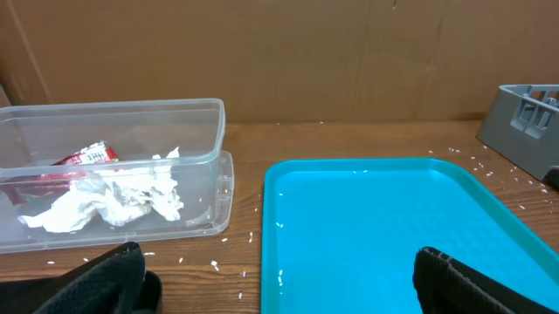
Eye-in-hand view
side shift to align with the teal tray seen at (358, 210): 10 cm right
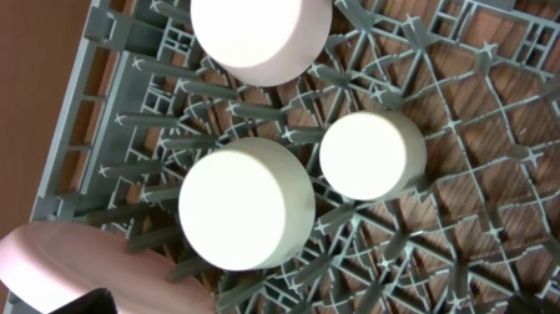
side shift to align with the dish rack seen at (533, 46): 17 cm right
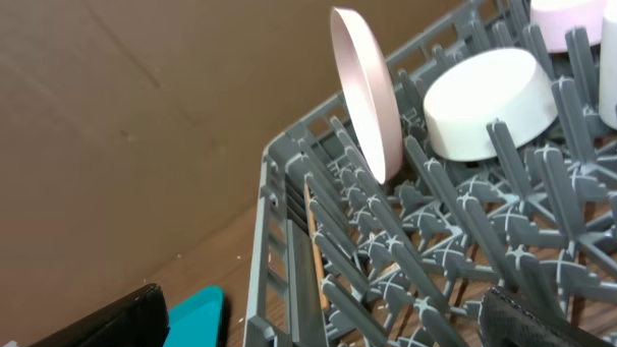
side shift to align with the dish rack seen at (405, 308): 7 cm right
